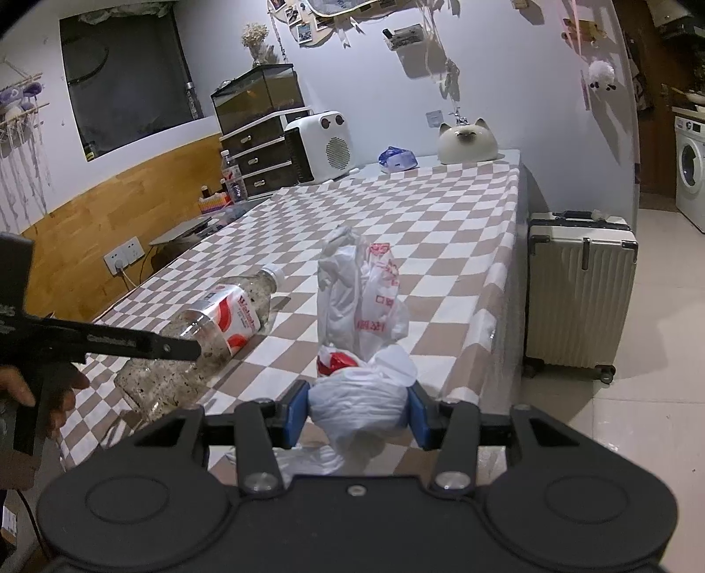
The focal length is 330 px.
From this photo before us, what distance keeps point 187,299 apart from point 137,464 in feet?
1.606

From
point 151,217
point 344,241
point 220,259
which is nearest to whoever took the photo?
point 344,241

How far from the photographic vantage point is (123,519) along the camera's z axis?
3.6 cm

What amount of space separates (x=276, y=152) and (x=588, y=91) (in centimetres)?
105.7

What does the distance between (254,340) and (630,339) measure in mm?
1405

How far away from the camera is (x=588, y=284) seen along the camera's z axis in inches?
30.77

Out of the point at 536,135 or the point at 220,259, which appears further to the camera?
the point at 536,135

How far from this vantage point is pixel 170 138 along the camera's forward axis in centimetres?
114.1

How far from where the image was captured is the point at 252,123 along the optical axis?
1.001 metres

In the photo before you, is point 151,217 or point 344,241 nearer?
point 344,241

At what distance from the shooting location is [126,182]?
3.295 feet

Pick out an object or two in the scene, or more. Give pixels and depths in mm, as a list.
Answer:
- crumpled white plastic bag [359,397]: 119 mm

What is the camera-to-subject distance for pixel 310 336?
30.8 cm

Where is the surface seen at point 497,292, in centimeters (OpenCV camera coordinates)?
(12.0, -1.2, 26.9)

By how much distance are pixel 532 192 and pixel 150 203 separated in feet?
4.733

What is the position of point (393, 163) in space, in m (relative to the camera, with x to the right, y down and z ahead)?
(0.096, -0.401, 0.859)

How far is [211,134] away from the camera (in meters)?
1.314

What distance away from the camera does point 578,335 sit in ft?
2.908
